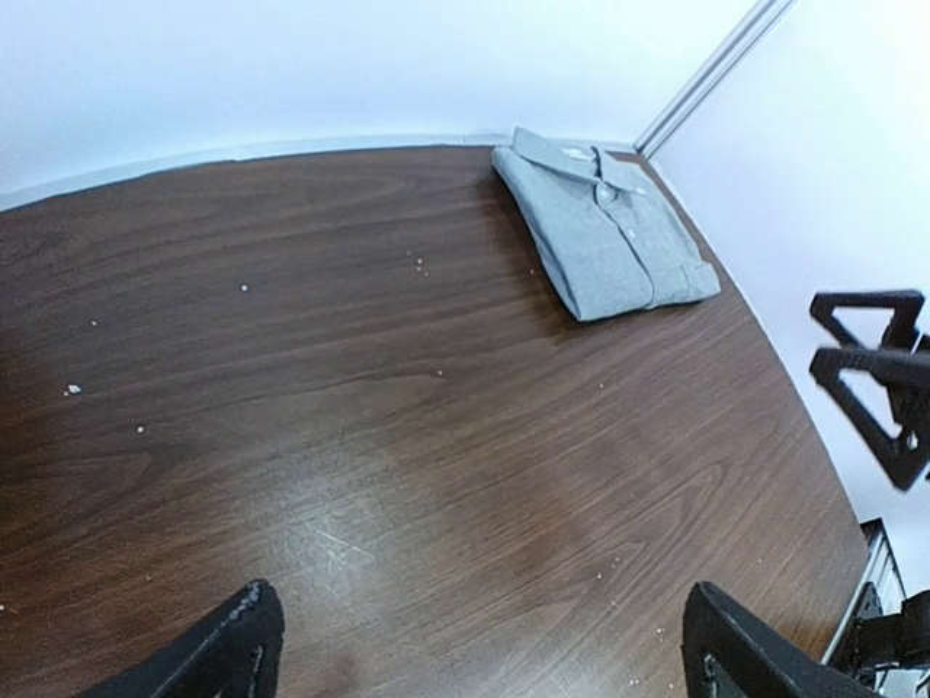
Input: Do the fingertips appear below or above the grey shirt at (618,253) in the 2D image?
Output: below
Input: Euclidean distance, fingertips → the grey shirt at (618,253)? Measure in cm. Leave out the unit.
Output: 42
